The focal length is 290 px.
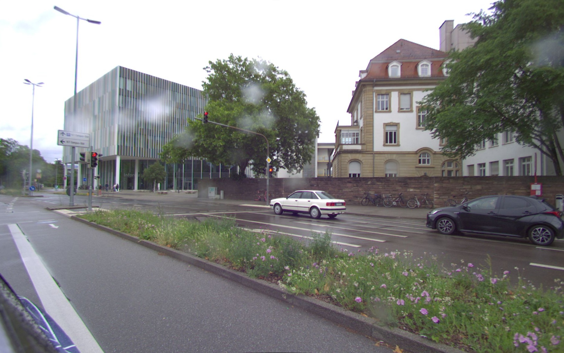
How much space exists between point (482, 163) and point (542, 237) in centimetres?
2809

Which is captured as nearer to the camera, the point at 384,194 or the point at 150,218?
the point at 150,218

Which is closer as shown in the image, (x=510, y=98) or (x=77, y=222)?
(x=77, y=222)

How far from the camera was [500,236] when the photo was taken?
30.2 ft

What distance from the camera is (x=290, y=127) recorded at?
2991cm

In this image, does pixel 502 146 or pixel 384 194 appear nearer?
pixel 384 194

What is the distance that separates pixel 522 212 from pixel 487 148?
27.2 meters

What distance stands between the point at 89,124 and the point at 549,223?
9266 centimetres

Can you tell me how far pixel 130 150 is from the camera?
6847 cm

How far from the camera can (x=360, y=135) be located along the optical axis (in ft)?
139

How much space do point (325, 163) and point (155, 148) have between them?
4215 centimetres

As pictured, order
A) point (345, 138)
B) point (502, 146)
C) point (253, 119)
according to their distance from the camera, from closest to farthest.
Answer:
point (253, 119) < point (502, 146) < point (345, 138)

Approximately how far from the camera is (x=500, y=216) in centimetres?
929

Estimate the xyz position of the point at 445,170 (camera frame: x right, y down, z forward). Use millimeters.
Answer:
(21259, -568, 37135)

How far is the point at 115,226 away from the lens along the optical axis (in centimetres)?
911

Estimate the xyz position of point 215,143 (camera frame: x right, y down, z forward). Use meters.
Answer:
(-5.82, -2.95, 27.42)

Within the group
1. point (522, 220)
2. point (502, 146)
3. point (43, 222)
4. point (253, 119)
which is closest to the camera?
point (522, 220)

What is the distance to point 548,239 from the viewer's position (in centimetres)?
845

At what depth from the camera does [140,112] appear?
231 ft

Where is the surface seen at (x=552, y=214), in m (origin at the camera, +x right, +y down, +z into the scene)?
(7.93, 1.10, 8.47)

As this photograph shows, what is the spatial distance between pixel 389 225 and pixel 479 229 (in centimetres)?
411

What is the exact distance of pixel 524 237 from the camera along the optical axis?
8.74m

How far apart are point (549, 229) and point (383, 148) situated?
101ft
